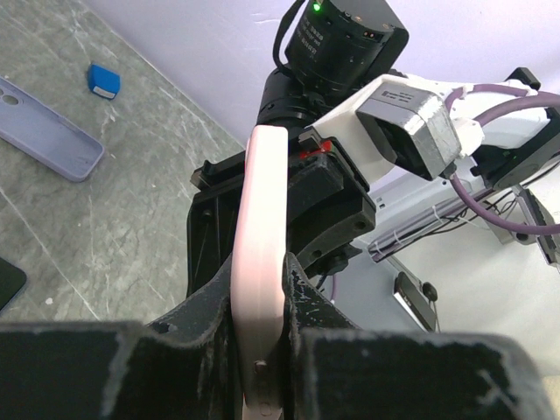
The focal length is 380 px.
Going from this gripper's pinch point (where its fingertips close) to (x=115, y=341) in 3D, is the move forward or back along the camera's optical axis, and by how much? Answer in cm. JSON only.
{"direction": "back", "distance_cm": 11.6}

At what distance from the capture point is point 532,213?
688 millimetres

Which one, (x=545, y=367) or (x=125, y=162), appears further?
(x=545, y=367)

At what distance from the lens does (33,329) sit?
3.5cm

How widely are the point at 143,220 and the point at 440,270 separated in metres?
0.964

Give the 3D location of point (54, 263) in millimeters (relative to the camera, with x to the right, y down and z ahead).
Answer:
(-234, 56, 392)

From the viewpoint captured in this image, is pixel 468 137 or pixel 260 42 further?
pixel 260 42

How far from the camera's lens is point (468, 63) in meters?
0.699

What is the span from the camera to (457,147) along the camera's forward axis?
190 millimetres

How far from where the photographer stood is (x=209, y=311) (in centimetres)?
8.6

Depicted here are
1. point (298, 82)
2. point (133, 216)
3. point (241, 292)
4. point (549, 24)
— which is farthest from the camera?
point (549, 24)

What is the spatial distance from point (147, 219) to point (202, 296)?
0.441 metres

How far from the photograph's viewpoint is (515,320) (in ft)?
4.139

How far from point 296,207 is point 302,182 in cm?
1.8

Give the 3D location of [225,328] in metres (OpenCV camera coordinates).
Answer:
(-0.011, 0.024, 0.075)

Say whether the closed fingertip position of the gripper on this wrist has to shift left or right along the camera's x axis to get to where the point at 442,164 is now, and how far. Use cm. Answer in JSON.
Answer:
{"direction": "right", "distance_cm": 8.7}

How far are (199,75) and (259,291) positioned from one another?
29.69 inches

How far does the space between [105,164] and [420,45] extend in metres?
0.575

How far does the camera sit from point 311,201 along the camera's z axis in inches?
8.35

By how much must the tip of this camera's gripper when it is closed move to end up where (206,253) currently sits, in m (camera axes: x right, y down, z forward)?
(-0.040, 0.008, 0.082)

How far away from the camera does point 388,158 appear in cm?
22.3

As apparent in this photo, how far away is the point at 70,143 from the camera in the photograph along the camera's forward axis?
482 mm

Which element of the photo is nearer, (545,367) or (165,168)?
(165,168)

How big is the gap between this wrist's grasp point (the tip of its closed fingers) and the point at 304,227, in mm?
87

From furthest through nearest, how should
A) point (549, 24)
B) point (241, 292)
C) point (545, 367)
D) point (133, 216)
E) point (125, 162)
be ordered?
point (545, 367) → point (549, 24) → point (125, 162) → point (133, 216) → point (241, 292)

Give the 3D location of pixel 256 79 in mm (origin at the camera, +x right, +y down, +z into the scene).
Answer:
(-46, -258, 748)

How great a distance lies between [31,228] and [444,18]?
0.702 meters
